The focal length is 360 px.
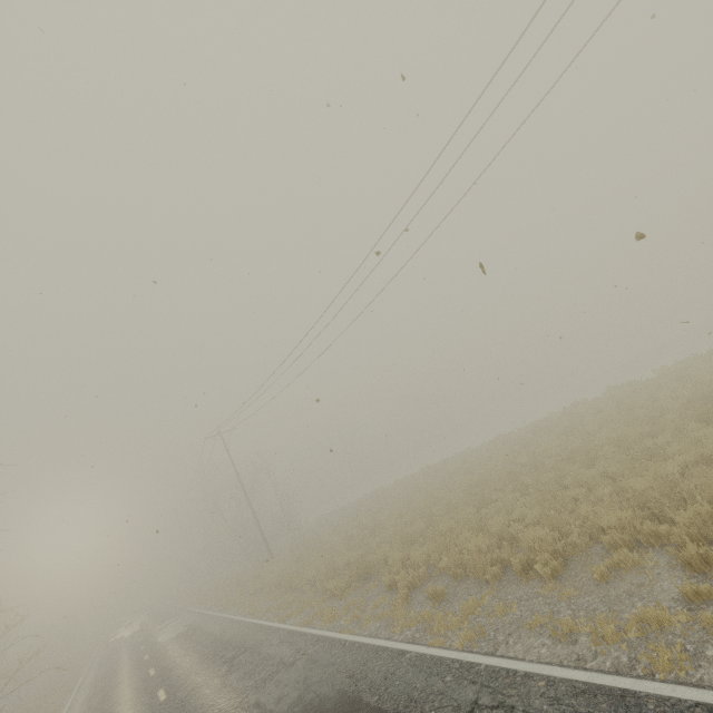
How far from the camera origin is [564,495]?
33.2 feet

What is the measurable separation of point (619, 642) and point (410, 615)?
4.95 meters

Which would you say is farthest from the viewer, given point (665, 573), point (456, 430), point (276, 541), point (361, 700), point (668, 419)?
point (456, 430)

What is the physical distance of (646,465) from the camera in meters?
9.04

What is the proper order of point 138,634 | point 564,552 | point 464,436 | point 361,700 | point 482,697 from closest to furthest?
point 482,697 → point 361,700 → point 564,552 → point 138,634 → point 464,436

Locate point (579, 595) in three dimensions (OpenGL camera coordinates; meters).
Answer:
(3.78, -4.05, -6.04)

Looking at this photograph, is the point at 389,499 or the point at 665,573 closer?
the point at 665,573

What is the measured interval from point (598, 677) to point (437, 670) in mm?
2610

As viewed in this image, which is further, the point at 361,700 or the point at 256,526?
the point at 256,526

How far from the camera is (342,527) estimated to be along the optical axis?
24.9m

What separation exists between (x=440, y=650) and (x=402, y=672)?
2.50ft

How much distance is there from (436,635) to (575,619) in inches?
110

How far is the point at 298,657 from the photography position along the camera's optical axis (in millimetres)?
9062

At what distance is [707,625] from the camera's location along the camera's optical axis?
14.1 feet

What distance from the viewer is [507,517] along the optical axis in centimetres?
1071

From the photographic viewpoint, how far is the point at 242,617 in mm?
16625

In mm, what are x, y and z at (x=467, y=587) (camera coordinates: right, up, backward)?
(2597, -5415, -8352)

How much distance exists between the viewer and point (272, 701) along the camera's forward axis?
7566mm

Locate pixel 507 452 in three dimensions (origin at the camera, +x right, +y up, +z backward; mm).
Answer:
(8535, -5448, -20156)

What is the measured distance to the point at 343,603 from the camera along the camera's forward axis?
38.6 ft
